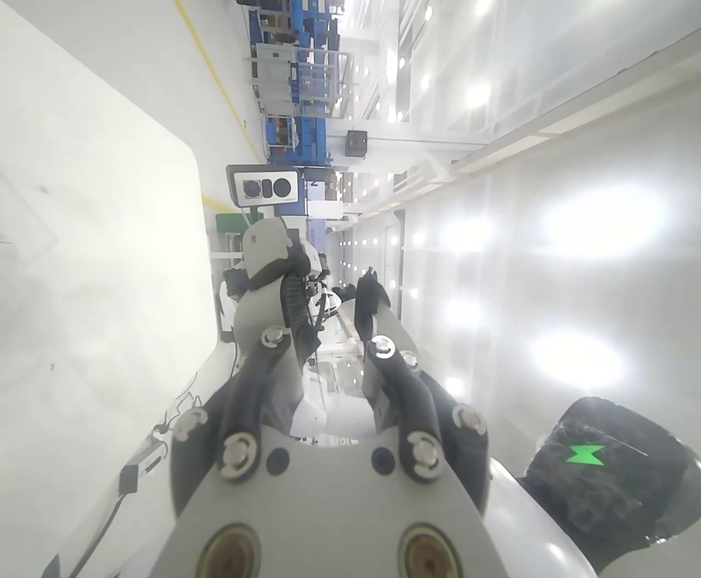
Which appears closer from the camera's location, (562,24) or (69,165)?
(69,165)

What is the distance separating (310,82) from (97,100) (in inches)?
226.47

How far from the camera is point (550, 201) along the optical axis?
8.959 ft

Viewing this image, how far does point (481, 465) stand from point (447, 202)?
209.78 inches

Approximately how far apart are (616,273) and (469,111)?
3.41 meters

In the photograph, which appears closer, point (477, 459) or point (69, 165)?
point (477, 459)

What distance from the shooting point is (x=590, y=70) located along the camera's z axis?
7.711 feet

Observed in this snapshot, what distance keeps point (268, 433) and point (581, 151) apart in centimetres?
373.3

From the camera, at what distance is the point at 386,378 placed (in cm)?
8.6

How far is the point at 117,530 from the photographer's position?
0.95m

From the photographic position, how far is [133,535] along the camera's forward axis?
1.01 m

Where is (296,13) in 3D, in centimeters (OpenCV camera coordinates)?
(-71.9, -484.2, 433.1)

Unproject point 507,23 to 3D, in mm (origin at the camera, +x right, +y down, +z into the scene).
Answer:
(2301, -3549, 3292)

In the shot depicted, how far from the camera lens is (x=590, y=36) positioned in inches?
93.72

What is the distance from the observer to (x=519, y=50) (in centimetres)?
314.6

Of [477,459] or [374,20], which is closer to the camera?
[477,459]

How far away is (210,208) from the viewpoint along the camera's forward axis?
2.29 m

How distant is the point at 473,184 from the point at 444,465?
15.999ft

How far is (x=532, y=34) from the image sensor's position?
2968 mm

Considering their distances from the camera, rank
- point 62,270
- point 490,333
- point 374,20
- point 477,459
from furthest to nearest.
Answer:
point 374,20 → point 490,333 → point 62,270 → point 477,459

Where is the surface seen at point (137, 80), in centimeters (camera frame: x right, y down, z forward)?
(-110.2, -113.8, 134.7)

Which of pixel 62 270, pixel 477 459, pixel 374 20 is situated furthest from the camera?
pixel 374 20

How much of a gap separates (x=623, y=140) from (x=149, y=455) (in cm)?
413.7
